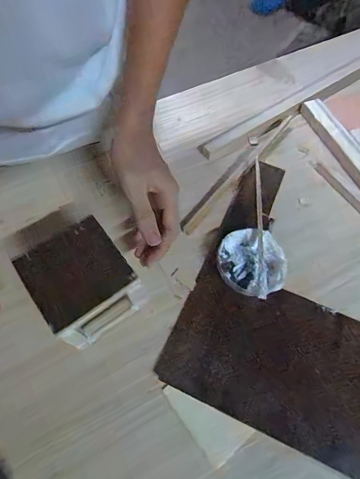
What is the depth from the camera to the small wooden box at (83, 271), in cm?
34.7
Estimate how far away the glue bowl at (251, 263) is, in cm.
39.1
